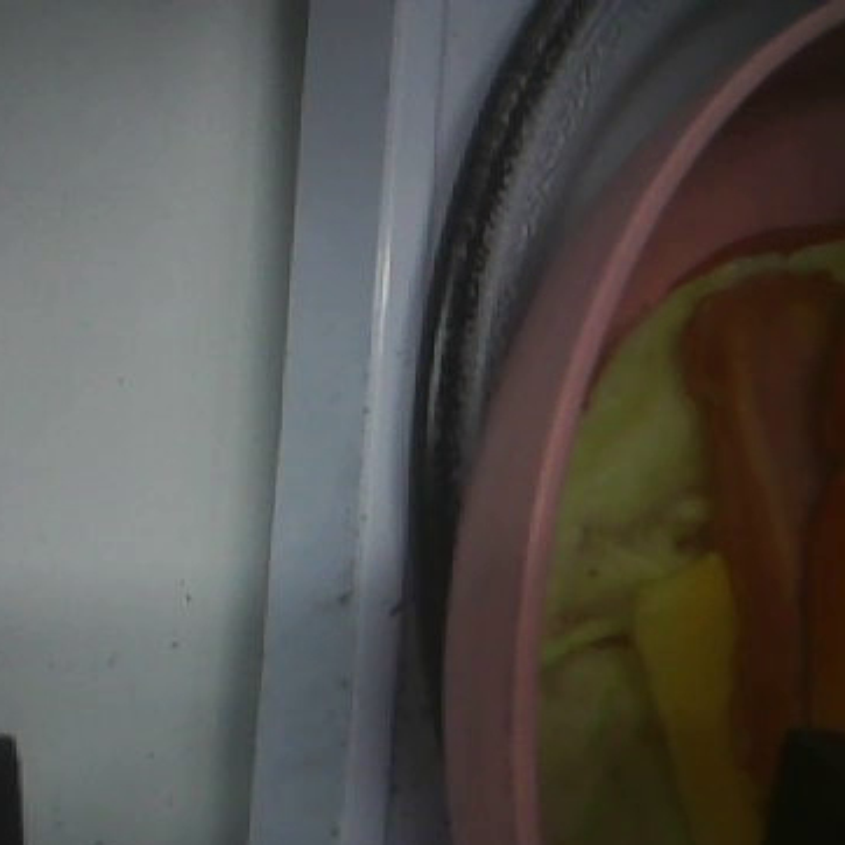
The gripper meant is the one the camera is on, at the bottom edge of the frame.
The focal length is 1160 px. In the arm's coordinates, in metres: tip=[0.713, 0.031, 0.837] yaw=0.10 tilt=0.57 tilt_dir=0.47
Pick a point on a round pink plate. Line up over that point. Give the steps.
Round pink plate: pixel (491, 771)
Going straight down, the gripper lands at: (109, 621)
Offset right in the picture ≈ 0.017 m
Offset up in the picture ≈ -0.002 m
Picture right, in the arm's axes = (cos(yaw), sin(yaw)) = (cos(0.10), sin(0.10)) = (0.995, 0.100)
Picture up, in the arm's axes = (-sin(yaw), cos(yaw)) = (-0.100, 0.995)
Move = offset right · picture right + offset up · picture up = 0.017 · (0.995, 0.100) + (-0.002) · (-0.100, 0.995) = (0.017, 0.000) m
Target = tip + move = (0.713, 0.031) + (0.017, 0.000) = (0.730, 0.031) m
Distance to move = √(0.017² + 0.000²) = 0.017 m
Lined up to begin with (within 0.02 m)? 0.017 < 0.02, so yes
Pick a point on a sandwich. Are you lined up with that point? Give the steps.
Sandwich: pixel (750, 699)
Going straight down, the gripper lands at: (109, 621)
Offset right in the picture ≈ 0.063 m
Offset up in the picture ≈ -0.001 m
Picture right, in the arm's axes = (cos(yaw), sin(yaw)) = (cos(0.10), sin(0.10)) = (0.995, 0.100)
Picture up, in the arm's axes = (-sin(yaw), cos(yaw)) = (-0.100, 0.995)
Move = offset right · picture right + offset up · picture up = 0.063 · (0.995, 0.100) + (-0.001) · (-0.100, 0.995) = (0.063, 0.005) m
Target = tip + move = (0.713, 0.031) + (0.063, 0.005) = (0.776, 0.036) m
Distance to move = √(0.063² + 0.005²) = 0.063 m
Lined up (within 0.02 m)? 0.063 ≥ 0.02, so no
